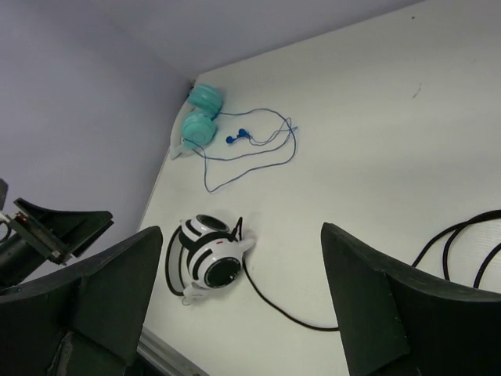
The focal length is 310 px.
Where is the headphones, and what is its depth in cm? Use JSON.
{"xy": [211, 265], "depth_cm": 49.4}
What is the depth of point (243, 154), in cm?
66.9
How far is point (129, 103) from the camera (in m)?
0.869
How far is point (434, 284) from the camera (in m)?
0.075
